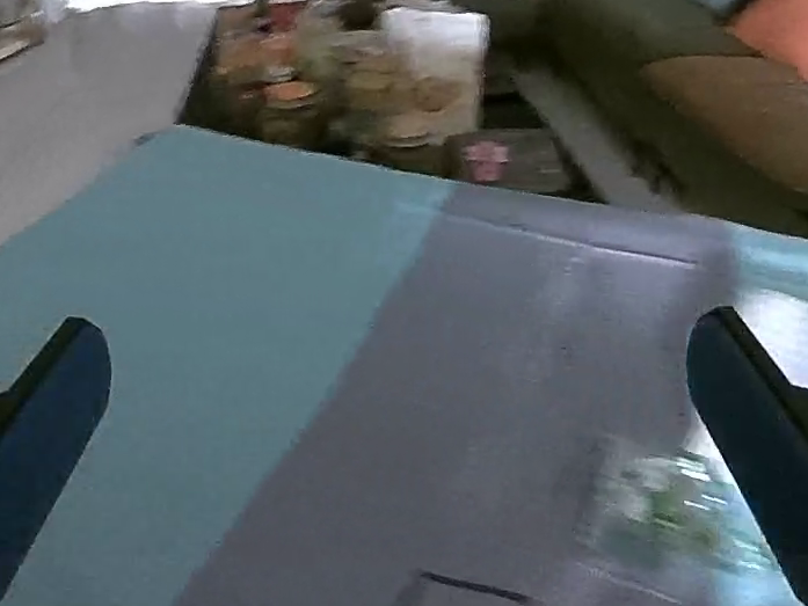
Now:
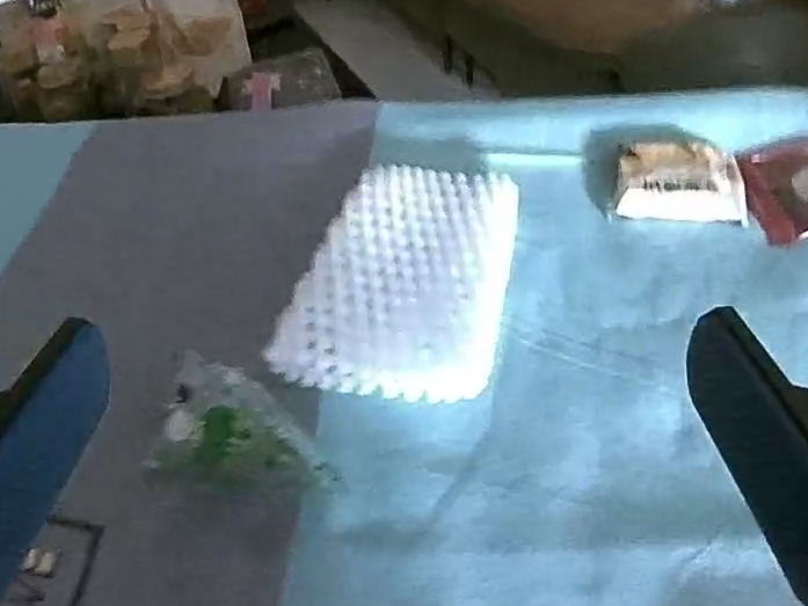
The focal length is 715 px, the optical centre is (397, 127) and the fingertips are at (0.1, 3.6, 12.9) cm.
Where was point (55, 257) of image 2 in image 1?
[433, 314]
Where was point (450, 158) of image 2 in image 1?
[800, 289]
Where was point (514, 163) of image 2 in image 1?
out of view
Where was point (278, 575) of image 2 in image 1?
out of view
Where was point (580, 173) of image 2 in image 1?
out of view
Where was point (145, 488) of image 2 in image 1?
[574, 560]
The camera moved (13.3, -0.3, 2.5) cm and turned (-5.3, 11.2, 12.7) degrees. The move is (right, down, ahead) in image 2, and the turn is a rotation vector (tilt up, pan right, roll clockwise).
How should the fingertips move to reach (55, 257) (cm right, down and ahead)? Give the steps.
Match in image 1: (433, 314)
Lens distortion: too large to triangulate
Depth by eye ≈ 31.3 cm
Right of the camera ≈ -16.5 cm
Down from the camera ≈ 6.3 cm
From the fingertips = (right, down, depth) - fingertips = (-16.5, 6.3, 31.3) - (0.1, 3.6, 12.9) = (-16.6, 2.7, 18.4) cm
Between the fingers? no
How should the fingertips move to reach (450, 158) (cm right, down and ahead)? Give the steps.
Match in image 1: (800, 289)
Lens distortion: too large to triangulate
Depth by eye ≈ 35.1 cm
Right of the camera = (x - centre x) · depth / focal length = (450 - 397) · 35.1 / 715 = 2.6 cm
Down from the camera = (y - centre y) · depth / focal length = (158 - 127) · 35.1 / 715 = 1.5 cm
From the fingertips = (right, down, depth) - fingertips = (2.6, 1.5, 35.1) - (0.1, 3.6, 12.9) = (2.5, -2.1, 22.2) cm
Between the fingers? no
